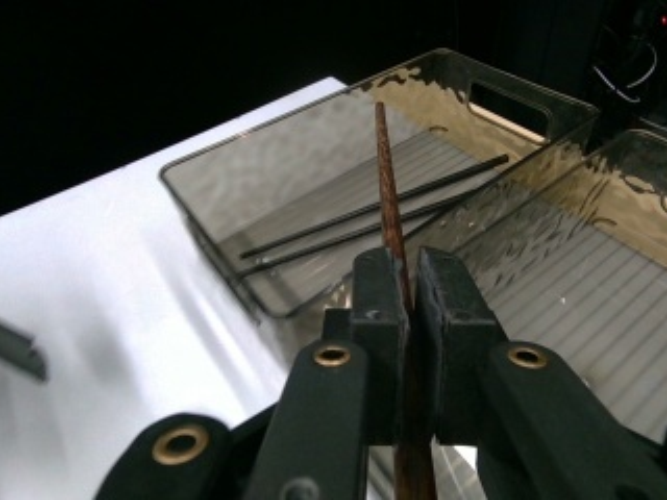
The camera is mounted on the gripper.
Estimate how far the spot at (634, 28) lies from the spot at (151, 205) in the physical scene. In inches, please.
Just about 61.1 inches.
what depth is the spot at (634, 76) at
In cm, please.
It's about 137.5 centimetres away.
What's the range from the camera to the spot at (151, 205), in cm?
Looks like 40.5 centimetres.
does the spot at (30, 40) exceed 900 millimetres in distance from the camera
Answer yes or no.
No
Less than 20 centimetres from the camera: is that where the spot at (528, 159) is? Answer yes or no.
No
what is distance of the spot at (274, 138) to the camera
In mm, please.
The depth is 340 millimetres.
